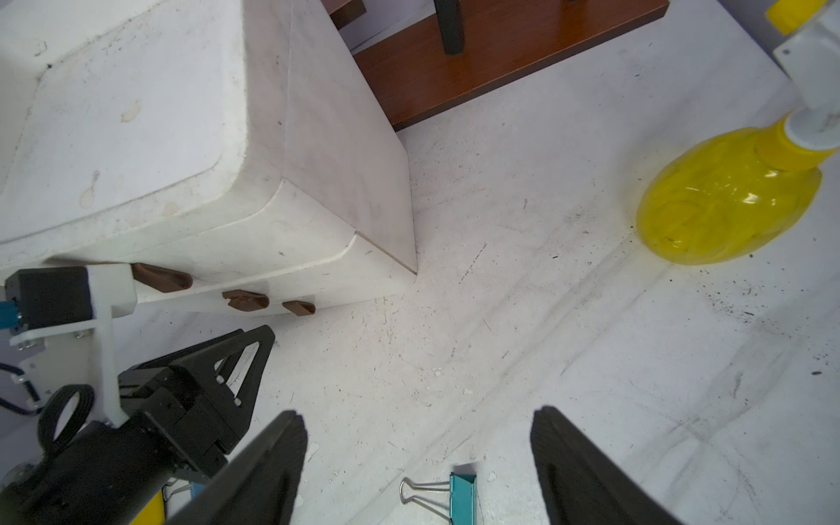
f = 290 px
Prompt: Taking x as the pixel column, increasing rightward, which object would argmin over x return: the yellow spray bottle at 727,200 or the teal clip at 462,498?
Response: the teal clip

Prompt: If you convert top-origin pixel y to y-up coordinates using y' = height - y, which has the smaller y', the yellow spray bottle at 727,200 or the teal clip at 462,498?
Response: the teal clip

Prompt: If the wrist camera rolled 180 degrees about its lens axis, on which side of the teal clip at 462,498 would the yellow spray bottle at 727,200 appear, left or right?
Response: left

